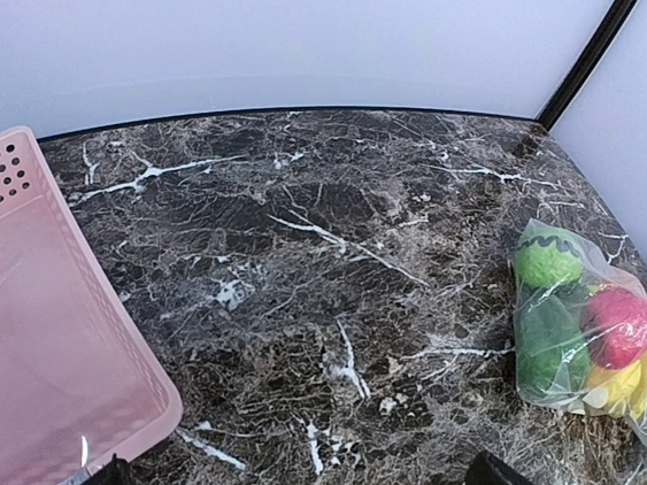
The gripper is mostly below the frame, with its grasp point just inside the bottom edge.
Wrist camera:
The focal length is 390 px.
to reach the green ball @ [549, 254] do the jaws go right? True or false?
True

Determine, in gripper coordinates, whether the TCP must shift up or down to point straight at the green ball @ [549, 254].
Down

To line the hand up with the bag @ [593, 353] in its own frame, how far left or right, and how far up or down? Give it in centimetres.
25.1 cm to the right and 8.1 cm down

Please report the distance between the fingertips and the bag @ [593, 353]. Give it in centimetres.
Approximately 30.4 cm

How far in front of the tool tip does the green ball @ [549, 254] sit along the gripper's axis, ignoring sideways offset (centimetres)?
Approximately 25.6 cm

